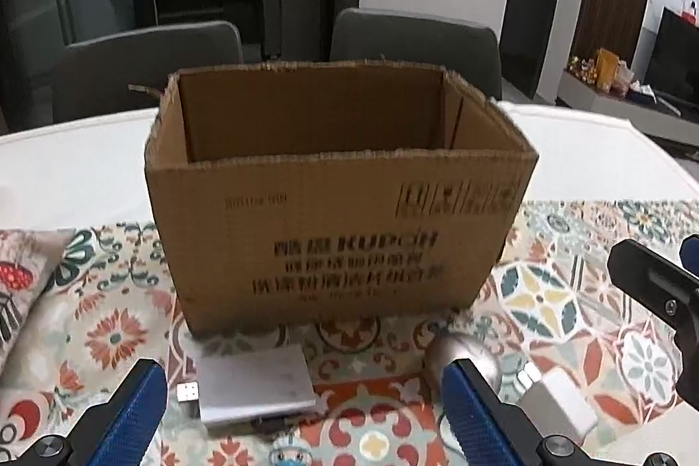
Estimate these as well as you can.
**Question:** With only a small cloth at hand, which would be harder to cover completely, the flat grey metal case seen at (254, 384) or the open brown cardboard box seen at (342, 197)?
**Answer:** the open brown cardboard box

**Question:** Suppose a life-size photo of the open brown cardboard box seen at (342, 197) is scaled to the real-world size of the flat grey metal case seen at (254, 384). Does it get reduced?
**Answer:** yes

